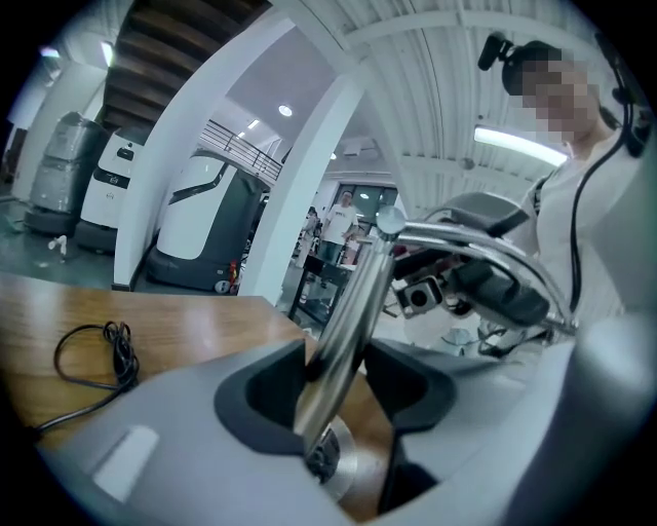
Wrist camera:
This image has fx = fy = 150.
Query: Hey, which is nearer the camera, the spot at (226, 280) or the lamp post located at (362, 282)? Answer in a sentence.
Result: Between the lamp post located at (362, 282) and the spot at (226, 280), the nearer to the camera turns out to be the lamp post located at (362, 282).
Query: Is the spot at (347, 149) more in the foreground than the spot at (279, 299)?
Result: No.
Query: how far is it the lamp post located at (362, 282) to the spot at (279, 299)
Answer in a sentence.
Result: A string stretched from the lamp post located at (362, 282) to the spot at (279, 299) would measure 1.54 meters.
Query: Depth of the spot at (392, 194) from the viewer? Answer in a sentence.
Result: The spot at (392, 194) lies at roughly 5.43 meters from the camera.
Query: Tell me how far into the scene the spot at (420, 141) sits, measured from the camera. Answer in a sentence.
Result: The spot at (420, 141) is at a depth of 1.57 meters.
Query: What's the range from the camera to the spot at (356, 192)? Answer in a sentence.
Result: The distance between the lens and the spot at (356, 192) is 6.45 meters.
